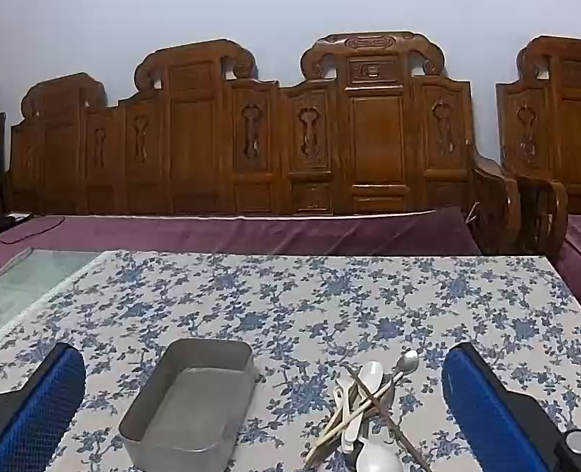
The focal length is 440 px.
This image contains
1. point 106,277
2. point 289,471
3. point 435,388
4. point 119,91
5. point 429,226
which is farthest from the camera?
point 119,91

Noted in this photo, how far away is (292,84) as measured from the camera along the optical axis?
1.600 meters

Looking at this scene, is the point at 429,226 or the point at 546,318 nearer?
the point at 546,318

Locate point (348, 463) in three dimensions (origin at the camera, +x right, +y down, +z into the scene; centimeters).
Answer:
(6.6, 24.9, 43.5)

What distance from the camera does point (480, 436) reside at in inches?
3.67

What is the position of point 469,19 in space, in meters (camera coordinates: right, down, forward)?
(0.661, -0.778, 1.373)

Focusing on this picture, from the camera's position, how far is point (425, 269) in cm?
86.9

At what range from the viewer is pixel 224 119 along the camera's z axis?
1.641 meters

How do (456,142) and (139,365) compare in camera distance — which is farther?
(456,142)

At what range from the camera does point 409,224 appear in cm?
140.2

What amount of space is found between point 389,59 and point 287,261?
0.931m

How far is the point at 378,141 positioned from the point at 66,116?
1.392m

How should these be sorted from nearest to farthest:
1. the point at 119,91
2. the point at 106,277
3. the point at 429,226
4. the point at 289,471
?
the point at 289,471
the point at 106,277
the point at 429,226
the point at 119,91

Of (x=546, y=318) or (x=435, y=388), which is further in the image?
(x=546, y=318)

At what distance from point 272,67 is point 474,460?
1502 millimetres

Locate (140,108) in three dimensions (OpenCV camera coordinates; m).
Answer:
(-0.622, -0.534, 1.714)

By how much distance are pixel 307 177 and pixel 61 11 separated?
141.7cm

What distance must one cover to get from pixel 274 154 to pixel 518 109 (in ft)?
3.038

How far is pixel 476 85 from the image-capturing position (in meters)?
1.448

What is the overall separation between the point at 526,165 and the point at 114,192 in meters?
1.653

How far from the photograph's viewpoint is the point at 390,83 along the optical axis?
4.881 feet

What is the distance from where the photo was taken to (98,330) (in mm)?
726

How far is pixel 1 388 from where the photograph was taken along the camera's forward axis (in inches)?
21.95
